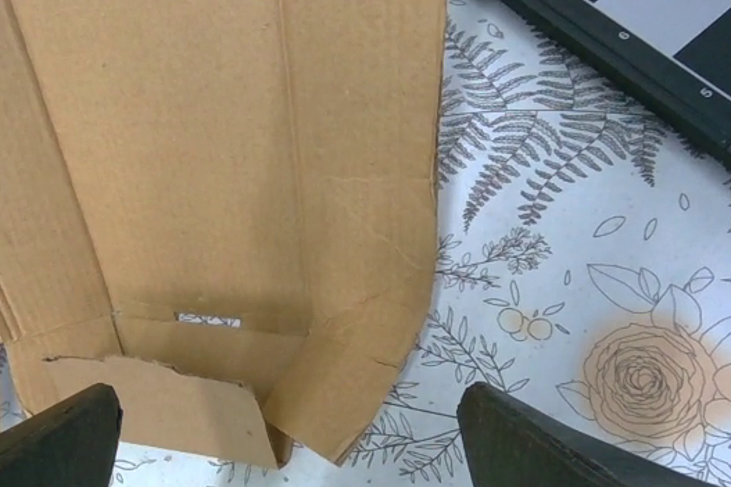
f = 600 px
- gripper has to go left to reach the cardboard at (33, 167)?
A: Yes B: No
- A
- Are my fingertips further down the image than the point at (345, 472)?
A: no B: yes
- A
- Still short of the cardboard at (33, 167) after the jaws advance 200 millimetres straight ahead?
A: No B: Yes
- A
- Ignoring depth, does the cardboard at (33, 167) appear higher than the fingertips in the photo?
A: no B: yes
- B
